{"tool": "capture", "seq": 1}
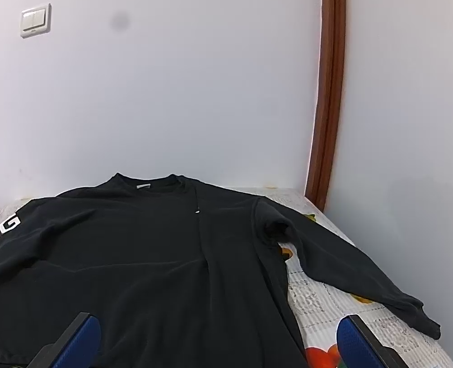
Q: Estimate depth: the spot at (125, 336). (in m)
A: 0.295 m
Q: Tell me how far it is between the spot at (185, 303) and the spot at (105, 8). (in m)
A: 0.739 m
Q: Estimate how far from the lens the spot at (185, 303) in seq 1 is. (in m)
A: 0.368 m
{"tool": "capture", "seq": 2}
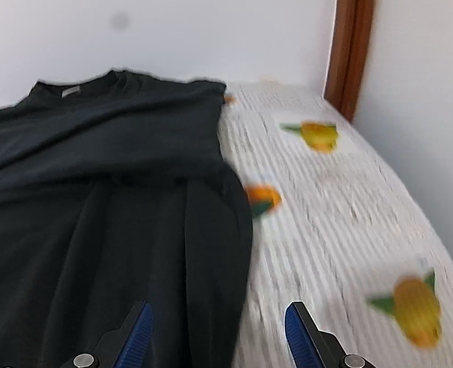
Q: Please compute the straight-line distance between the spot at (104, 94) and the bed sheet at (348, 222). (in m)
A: 0.411 m
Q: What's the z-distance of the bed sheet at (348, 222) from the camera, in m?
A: 0.221 m
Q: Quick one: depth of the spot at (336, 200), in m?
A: 0.244 m
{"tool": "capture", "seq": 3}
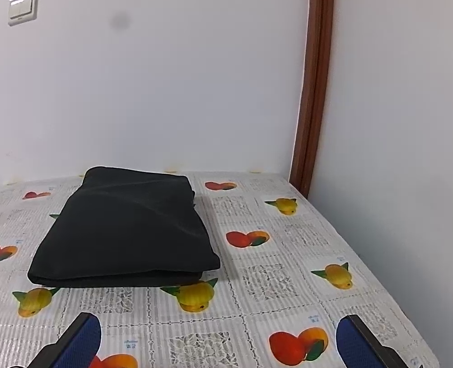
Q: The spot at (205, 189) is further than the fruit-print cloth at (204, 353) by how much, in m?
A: 0.428 m
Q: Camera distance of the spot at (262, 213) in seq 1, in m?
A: 0.601 m
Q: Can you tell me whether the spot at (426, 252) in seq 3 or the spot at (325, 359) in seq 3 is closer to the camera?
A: The spot at (325, 359) in seq 3
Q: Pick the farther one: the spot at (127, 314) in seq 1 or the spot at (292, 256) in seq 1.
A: The spot at (292, 256) in seq 1
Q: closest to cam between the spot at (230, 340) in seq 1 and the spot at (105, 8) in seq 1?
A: The spot at (230, 340) in seq 1
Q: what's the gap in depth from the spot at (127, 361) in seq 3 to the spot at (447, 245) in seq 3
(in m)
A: 0.134 m
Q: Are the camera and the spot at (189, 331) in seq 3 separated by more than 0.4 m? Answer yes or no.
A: No
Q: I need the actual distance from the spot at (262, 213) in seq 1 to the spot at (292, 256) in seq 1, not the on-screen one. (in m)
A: 0.124 m
